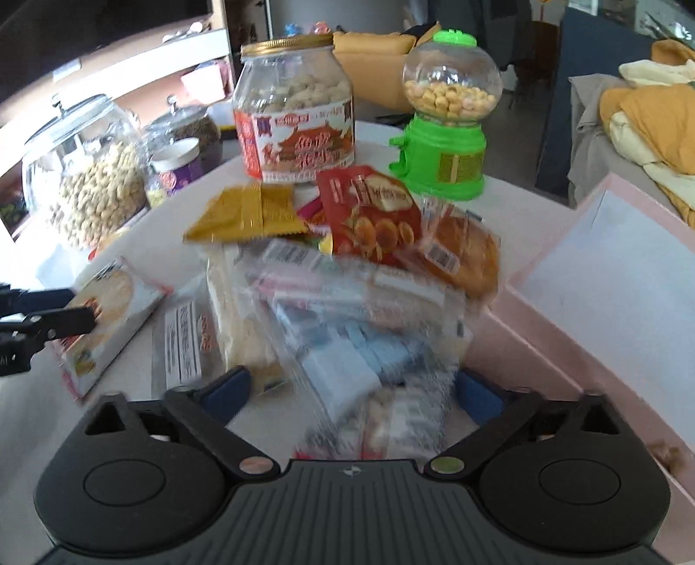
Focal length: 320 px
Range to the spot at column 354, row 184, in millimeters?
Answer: The depth is 197 mm.
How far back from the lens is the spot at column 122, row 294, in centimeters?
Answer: It's about 18.7 cm away.
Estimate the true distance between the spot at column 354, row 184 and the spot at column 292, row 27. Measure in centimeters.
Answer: The distance is about 312.0 cm.
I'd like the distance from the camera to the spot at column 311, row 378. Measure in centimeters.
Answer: Approximately 13.0 cm.
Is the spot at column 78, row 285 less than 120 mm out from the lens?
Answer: No.
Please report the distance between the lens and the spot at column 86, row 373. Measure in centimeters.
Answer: 15.1 cm or so.
